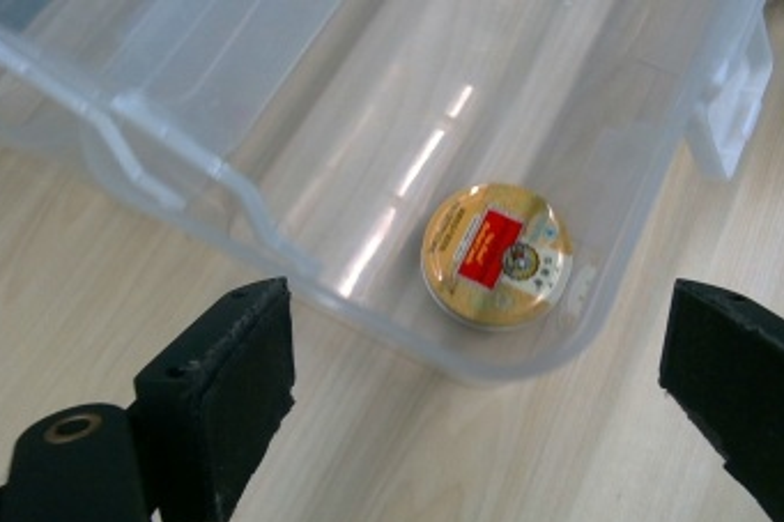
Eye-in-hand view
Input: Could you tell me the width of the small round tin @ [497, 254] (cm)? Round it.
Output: ~7cm
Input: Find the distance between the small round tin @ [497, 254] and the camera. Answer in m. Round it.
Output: ~0.23m
